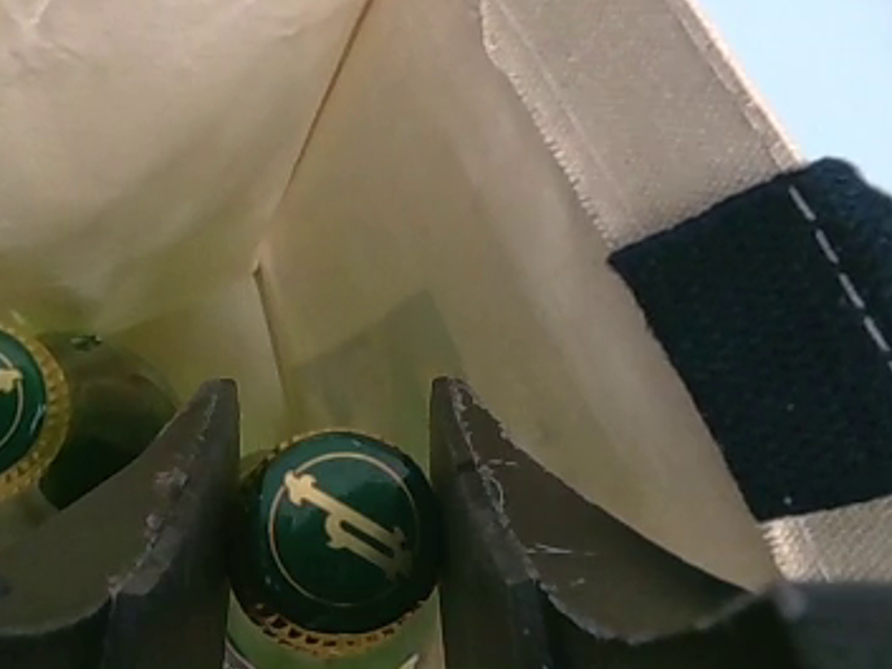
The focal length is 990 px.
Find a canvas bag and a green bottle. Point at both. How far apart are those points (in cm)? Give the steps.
Canvas bag: pixel (253, 51), depth ≈ 15.0 cm
Green bottle: pixel (337, 526), depth ≈ 11.7 cm
Gap across the image ≈ 6.6 cm
Depth gap = 15.0 − 11.7 = 3.3 cm
Total distance = √(gap across the image² + depth gap²) = √(6.6² + 3.3²) = 7.4 cm
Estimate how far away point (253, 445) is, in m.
0.34
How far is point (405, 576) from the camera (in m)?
0.12
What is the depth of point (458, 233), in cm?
16.7
